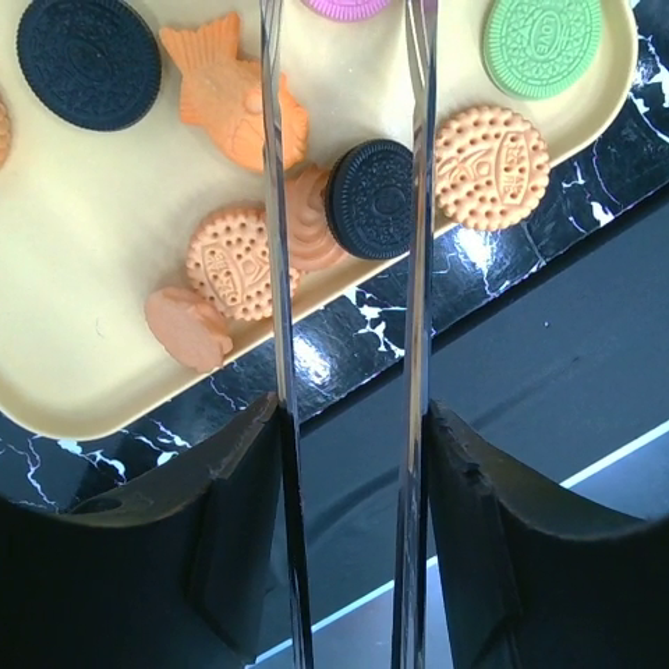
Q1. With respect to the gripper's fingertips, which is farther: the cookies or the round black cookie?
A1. the cookies

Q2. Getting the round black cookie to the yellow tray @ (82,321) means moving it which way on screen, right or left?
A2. left

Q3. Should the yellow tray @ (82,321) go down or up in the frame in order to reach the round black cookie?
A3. up

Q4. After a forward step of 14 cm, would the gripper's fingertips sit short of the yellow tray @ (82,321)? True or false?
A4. false

